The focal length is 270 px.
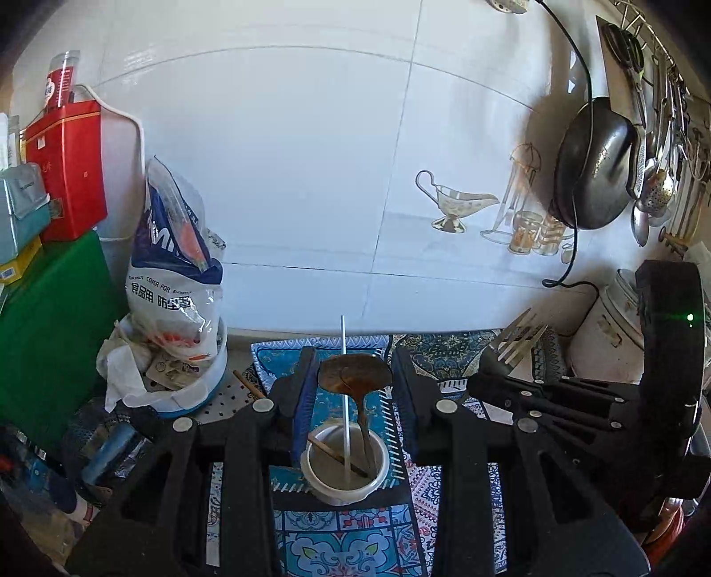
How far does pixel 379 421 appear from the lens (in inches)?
14.89

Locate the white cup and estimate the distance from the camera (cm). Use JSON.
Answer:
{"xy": [343, 465], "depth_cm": 26.1}

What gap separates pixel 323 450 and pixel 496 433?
24.2cm

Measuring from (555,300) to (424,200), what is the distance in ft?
1.301

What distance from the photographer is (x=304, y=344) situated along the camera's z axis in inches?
16.68

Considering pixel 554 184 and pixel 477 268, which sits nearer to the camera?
pixel 554 184

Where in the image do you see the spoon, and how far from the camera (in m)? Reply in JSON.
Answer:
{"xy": [355, 377], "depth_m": 0.113}

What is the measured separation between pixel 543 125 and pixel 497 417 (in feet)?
1.575

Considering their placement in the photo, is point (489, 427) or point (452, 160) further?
point (452, 160)

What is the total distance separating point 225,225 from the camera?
1.085 feet

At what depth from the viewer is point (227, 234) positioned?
1.109 ft

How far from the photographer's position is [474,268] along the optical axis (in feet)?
1.343

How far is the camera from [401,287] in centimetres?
41.7

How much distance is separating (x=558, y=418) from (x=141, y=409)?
15.67 inches

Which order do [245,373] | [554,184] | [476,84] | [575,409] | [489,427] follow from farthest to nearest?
1. [245,373]
2. [554,184]
3. [476,84]
4. [575,409]
5. [489,427]

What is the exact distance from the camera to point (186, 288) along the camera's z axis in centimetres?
25.5

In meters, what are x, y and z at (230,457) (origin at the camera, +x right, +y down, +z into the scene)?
(-0.033, 0.045, 0.056)

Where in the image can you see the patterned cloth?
[355, 546]

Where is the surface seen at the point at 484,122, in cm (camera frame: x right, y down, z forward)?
(16.5, -21.1, 27.8)

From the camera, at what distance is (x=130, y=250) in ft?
1.024
